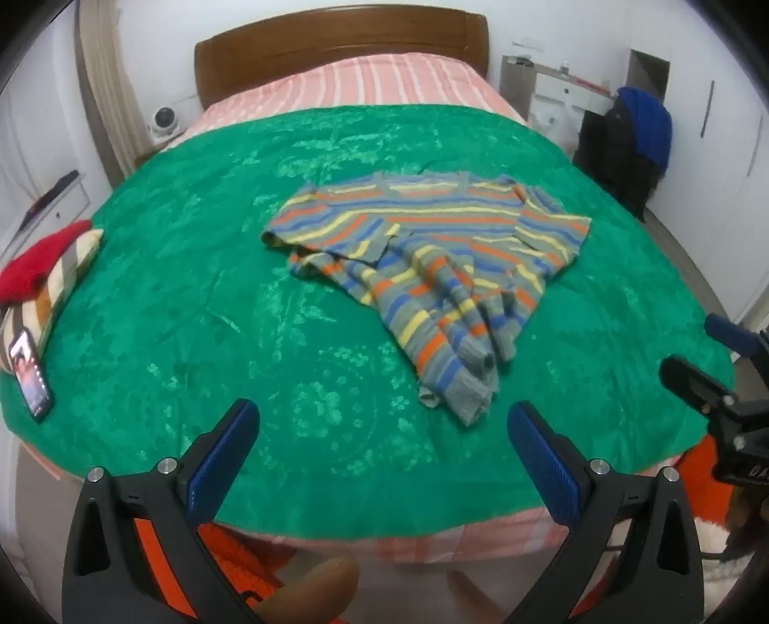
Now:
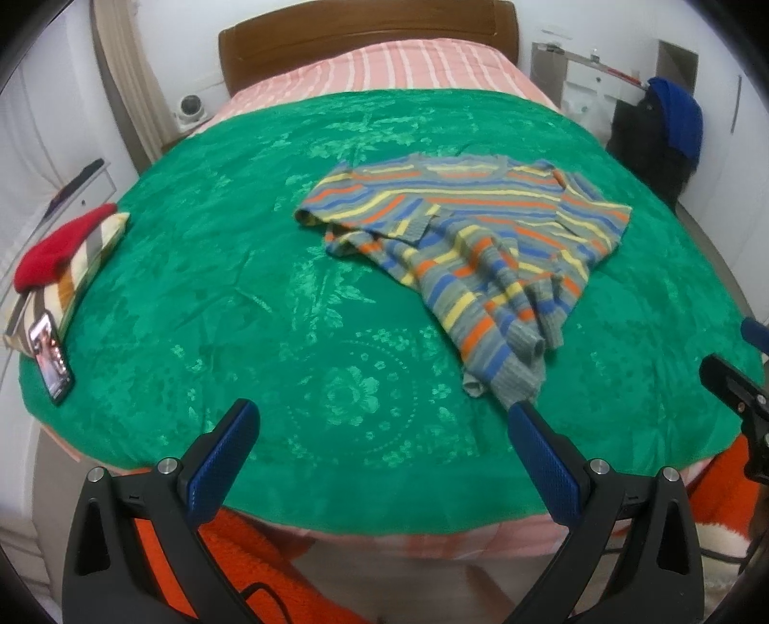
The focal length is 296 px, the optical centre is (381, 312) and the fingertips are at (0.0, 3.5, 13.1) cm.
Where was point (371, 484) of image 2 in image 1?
[339, 492]
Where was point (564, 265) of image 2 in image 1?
[519, 279]
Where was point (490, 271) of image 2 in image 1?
[444, 289]
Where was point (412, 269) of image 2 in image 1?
[371, 288]
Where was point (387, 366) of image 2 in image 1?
[348, 381]
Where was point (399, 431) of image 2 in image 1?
[362, 441]
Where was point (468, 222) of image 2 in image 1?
[425, 242]
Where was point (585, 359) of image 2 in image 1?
[540, 368]
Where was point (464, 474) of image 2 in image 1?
[426, 481]
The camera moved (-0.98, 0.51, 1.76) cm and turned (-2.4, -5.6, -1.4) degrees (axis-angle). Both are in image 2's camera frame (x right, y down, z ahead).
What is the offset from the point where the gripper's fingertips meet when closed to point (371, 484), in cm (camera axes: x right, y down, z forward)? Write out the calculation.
Same point in image 1: (339, 492)
Lens distortion: too large to triangulate
Estimated depth ≈ 18.8 cm
Right of the camera ≈ -0.7 cm
Down from the camera ≈ 12.5 cm
Offset = (right, down, depth) - fingertips = (-0.7, 12.5, 18.8) - (0.0, 3.5, 13.1) = (-0.7, 9.0, 5.7) cm
Between the fingers? no
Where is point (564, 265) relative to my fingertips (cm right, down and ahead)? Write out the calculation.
Same point in image 1: (519, 279)
Lens distortion: too large to triangulate
Estimated depth ≈ 26.8 cm
Right of the camera ≈ 19.5 cm
Down from the camera ≈ -5.0 cm
Offset = (right, down, depth) - fingertips = (19.5, -5.0, 26.8) - (0.0, 3.5, 13.1) = (19.5, -8.5, 13.7) cm
Between the fingers? no
